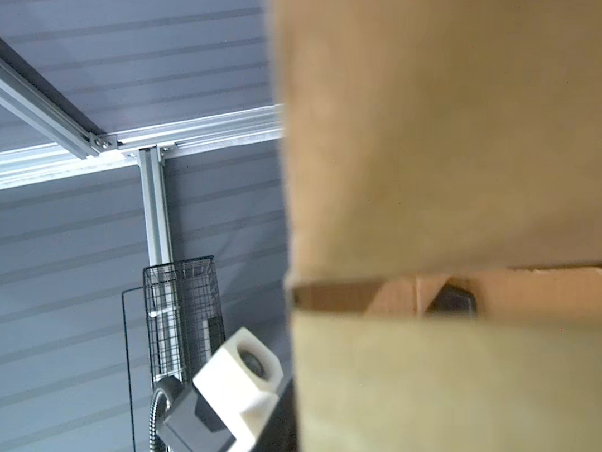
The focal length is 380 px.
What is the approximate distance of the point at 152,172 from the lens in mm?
707

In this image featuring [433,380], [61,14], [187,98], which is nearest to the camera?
[433,380]

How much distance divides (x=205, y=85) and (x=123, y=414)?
0.492m

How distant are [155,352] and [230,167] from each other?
0.310 metres

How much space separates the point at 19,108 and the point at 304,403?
61.3 cm

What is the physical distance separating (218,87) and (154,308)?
346mm

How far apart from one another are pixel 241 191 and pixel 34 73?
329 mm

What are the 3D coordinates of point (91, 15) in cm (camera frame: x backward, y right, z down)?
(-44.8, -23.5, -22.6)

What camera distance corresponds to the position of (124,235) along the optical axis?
0.707 meters

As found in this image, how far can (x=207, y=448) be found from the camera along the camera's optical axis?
0.587ft

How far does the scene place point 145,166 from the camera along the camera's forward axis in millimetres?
710

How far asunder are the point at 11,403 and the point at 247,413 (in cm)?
64.8

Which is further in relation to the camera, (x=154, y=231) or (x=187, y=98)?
(x=154, y=231)

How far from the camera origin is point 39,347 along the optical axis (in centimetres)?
67.6

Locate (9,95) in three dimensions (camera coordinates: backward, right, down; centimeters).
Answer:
(-51.4, -35.5, -15.5)

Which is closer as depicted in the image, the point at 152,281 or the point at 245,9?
the point at 245,9

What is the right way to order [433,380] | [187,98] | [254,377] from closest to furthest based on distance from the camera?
[433,380] → [254,377] → [187,98]

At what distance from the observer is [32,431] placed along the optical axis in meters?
0.657

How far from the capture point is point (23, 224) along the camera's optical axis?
71.0 cm

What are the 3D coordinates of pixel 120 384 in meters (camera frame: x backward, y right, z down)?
(-0.666, -0.269, 0.224)

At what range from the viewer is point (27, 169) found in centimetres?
70.8

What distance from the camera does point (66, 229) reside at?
708 mm

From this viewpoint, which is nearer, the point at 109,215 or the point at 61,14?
the point at 61,14
